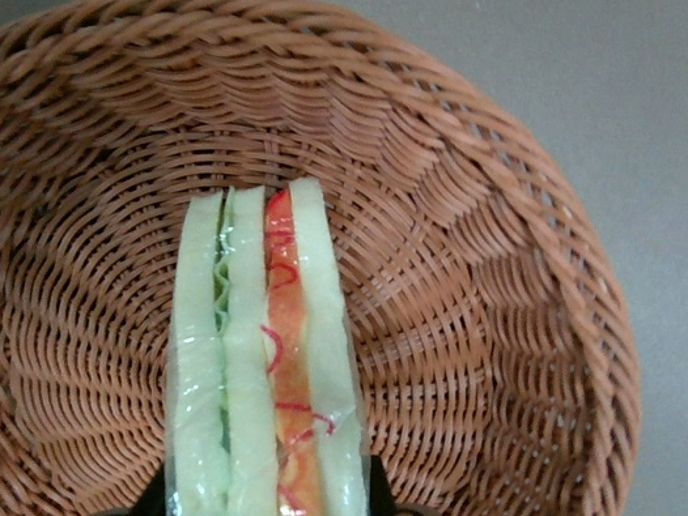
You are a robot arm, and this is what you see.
### What's the camera's distance to the spot at pixel x=294, y=251?
A: 11cm B: 16cm C: 8cm
B

### Please tell me the depth of the spot at pixel x=54, y=135 as seen from the camera.
A: 11cm B: 18cm C: 7cm D: 30cm
B

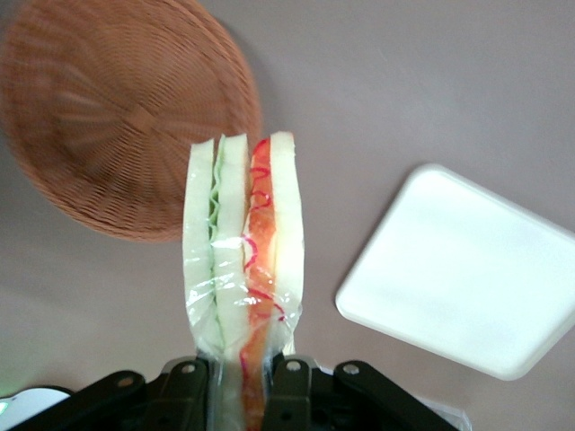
### What's the camera's distance to the spot at pixel x=249, y=236?
A: 26cm B: 14cm C: 50cm D: 7cm
B

### Please tell me the depth of the spot at pixel x=209, y=259 as seen from the camera.
A: 14cm B: 56cm C: 7cm D: 27cm
A

